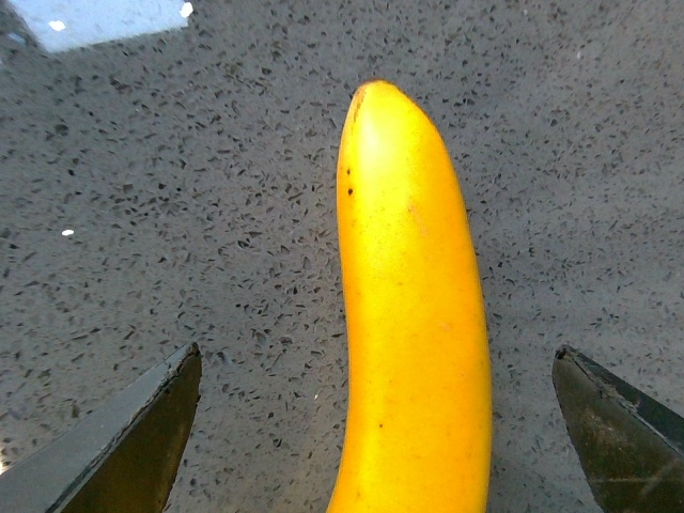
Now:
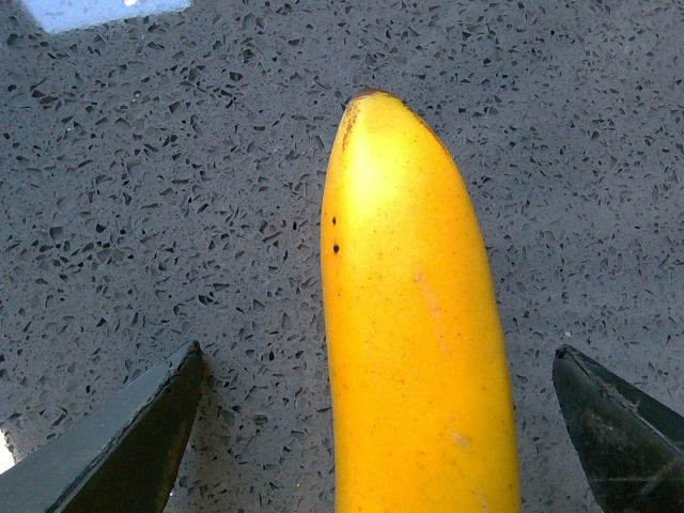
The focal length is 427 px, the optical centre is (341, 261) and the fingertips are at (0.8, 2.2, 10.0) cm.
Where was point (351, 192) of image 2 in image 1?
[360, 151]
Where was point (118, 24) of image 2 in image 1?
[176, 30]
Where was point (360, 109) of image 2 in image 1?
[366, 92]
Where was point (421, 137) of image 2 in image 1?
[413, 111]
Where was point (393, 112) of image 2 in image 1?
[391, 94]
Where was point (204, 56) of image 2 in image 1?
[242, 55]
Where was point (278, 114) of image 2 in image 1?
[299, 101]
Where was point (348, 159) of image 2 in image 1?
[358, 127]
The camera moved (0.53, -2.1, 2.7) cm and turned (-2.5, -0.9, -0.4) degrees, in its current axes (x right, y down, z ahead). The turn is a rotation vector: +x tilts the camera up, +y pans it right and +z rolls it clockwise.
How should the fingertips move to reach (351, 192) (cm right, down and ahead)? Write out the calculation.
Same point in image 1: (360, 151)
Lens distortion: small
Corrected for the turn = (360, 151) rotated by (2.5, 0.9, 0.4) degrees = (368, 131)
Disparity in y = 131 − 192 = -61 px
Pixels from centre = 131 − 261 = -130 px
Depth = (focal length × move down − pixels from centre × move ahead) / disparity = (427 × (-2.1) − (-130) × 2.7) / (-61) = (-896.7 − (-351)) / (-61) = -545.7 / (-61) = 8.9 cm
Right of the camera = (x − centre x) × depth / focal length = (351 − 341) × 8.9 / 427 = 0.2 cm
Down from the camera = (y − centre y) × depth / focal length = (192 − 261) × 8.9 / 427 = -1.4 cm
From the fingertips = (right, down, depth) − fingertips = (0.2, -1.4, 8.9) − (0.8, 2.2, 10.0) = (-0.6, -3.6, -1.1) cm
Would closing now pinch that exact spot? no
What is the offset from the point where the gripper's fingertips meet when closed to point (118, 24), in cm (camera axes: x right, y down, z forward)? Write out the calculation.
Same point in image 1: (176, 30)
Lens distortion: small
Corrected for the turn = (176, 30) rotated by (2.5, 0.9, 0.4) degrees = (181, 6)
Disparity in x = 181 − 118 = 63 px
Pixels from centre = 181 − 341 = -160 px
Depth = (focal length × move right − pixels from centre × move ahead) / disparity = (427 × 0.53 − (-160) × 2.7) / 63 = (226.31 − (-432)) / 63 = 658.31 / 63 = 10.4 cm
Right of the camera = (x − centre x) × depth / focal length = (118 − 341) × 10.4 / 427 = -5.4 cm
Down from the camera = (y − centre y) × depth / focal length = (24 − 261) × 10.4 / 427 = -5.8 cm
From the fingertips = (right, down, depth) − fingertips = (-5.4, -5.8, 10.4) − (0.8, 2.2, 10.0) = (-6.2, -8.0, 0.4) cm
Would closing now pinch that exact spot? no
